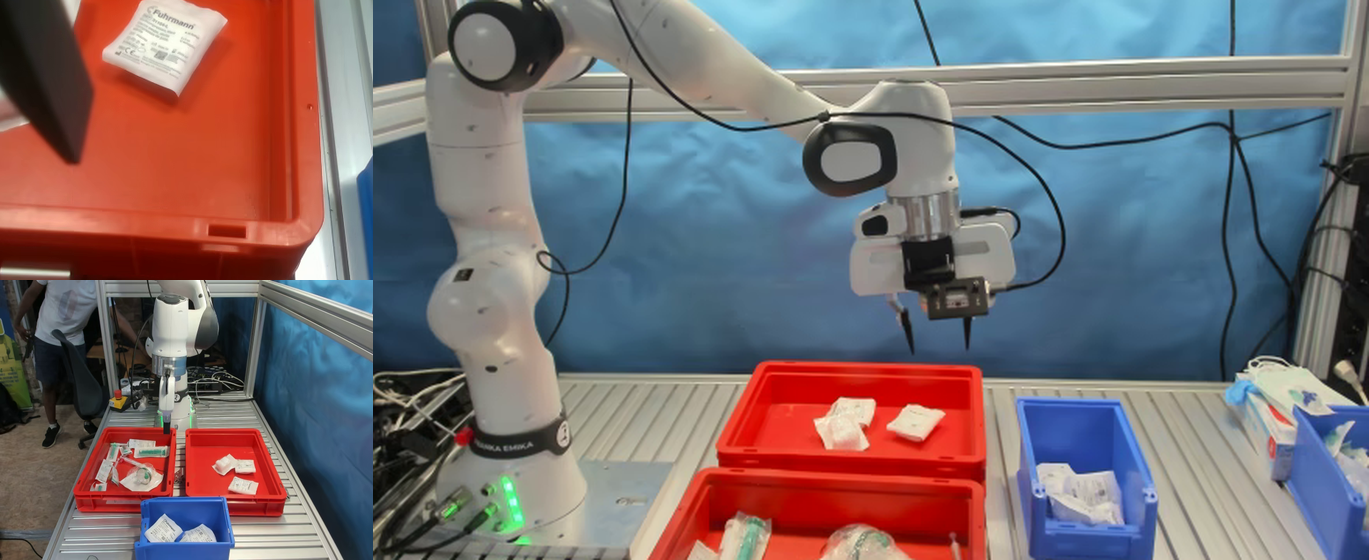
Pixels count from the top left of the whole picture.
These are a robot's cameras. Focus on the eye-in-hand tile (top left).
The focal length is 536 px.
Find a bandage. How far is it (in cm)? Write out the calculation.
Location: (165, 39)
Opposite edges: (133, 18), (199, 61)
Span in pixels = sqrt((199 - 133)**2 + (61 - 18)**2) = 79 px
Actual span ~ 6.7 cm
Distance = focal length * actual span / span in pixels = 536 * 6.7 / 79 = 45.5 cm
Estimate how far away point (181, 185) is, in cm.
40.1
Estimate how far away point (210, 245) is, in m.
0.305
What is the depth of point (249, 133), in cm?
43.0
